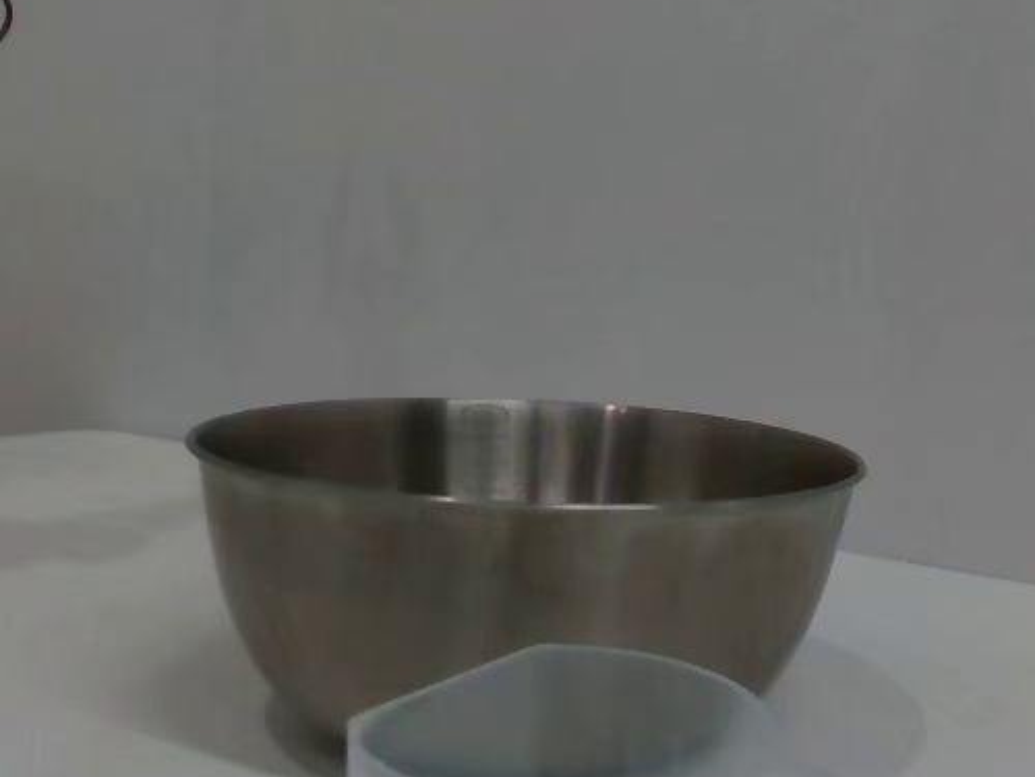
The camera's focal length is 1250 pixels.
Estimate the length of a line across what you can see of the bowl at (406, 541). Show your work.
Real size ≈ 19.8 cm
Opposite edges: (220, 579), (844, 515)
Size in pixels = √((844 − 220)² + (579 − 515)²) = 627 px
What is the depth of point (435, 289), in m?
0.789
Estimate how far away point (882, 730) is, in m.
0.446
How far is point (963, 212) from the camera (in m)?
0.646
